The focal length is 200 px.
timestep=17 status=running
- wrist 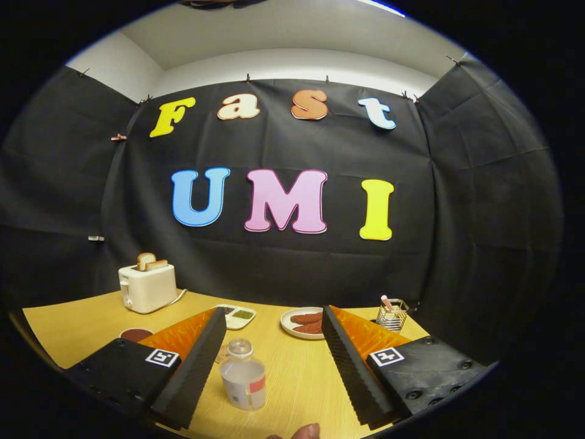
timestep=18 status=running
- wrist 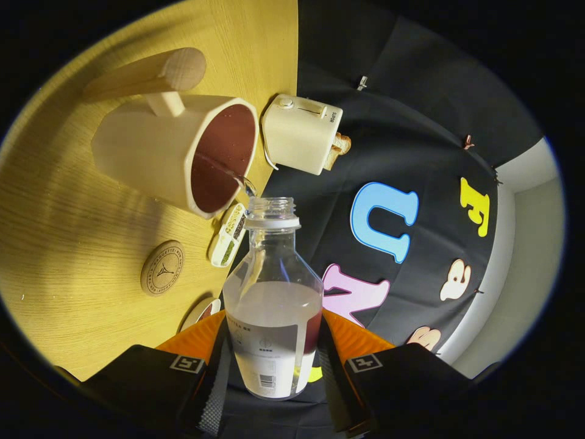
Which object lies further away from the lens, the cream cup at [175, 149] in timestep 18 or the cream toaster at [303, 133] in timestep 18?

The cream toaster.

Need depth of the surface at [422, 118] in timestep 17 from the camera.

0.805 m.

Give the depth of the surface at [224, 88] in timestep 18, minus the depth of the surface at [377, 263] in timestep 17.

-0.558 m.

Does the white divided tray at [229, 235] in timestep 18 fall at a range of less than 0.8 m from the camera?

Yes.

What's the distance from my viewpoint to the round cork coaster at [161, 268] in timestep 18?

0.201 m.

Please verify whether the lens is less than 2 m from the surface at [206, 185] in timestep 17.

Yes.

